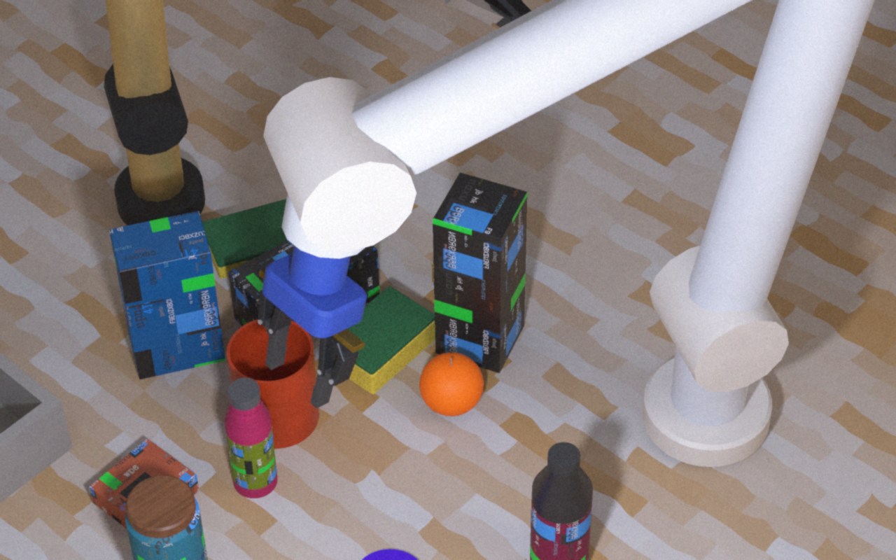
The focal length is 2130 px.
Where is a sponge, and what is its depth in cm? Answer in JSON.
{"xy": [390, 337], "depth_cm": 221.3}
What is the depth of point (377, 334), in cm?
221.6
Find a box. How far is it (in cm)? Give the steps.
Location: (169, 294)
Edges: (123, 303), (215, 286)
Size in the image = sqrt((215 - 123)^2 + (303 - 286)^2) = 94 px
Physical size: about 9.3 cm
Distance from the camera = focal length * physical size / size in the image = 2130 * 9.3 / 94 = 210.7 cm
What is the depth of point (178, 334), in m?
2.19
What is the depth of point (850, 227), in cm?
236.5
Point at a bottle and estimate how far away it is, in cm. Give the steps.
Location: (561, 507)
Edges: (531, 500), (591, 502)
Size in the image = sqrt((591 - 531)^2 + (502 - 500)^2) = 60 px
Physical size: about 5.6 cm
Distance from the camera = focal length * physical size / size in the image = 2130 * 5.6 / 60 = 198.8 cm
